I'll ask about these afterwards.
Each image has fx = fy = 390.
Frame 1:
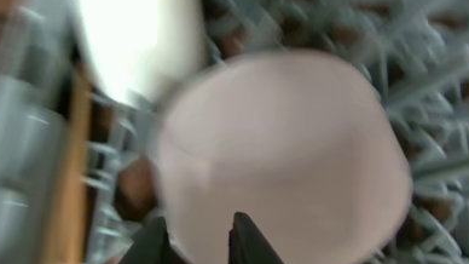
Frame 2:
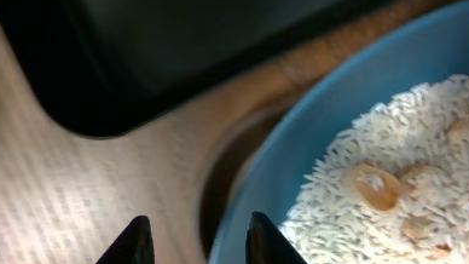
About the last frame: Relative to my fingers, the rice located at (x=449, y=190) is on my right.
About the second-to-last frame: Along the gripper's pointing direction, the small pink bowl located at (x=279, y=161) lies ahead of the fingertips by 2.6 inches.
